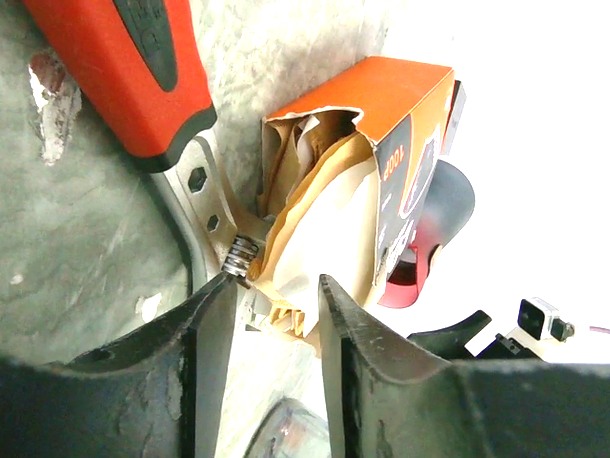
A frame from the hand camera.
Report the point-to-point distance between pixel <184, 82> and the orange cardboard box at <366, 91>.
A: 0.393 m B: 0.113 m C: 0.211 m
B
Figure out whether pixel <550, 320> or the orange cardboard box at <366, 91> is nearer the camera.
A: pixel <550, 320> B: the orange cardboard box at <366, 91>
B
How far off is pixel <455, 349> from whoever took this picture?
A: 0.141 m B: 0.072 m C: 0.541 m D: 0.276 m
C
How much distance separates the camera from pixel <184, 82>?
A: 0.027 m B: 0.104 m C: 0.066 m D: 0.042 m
B
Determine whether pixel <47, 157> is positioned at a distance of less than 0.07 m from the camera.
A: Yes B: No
B
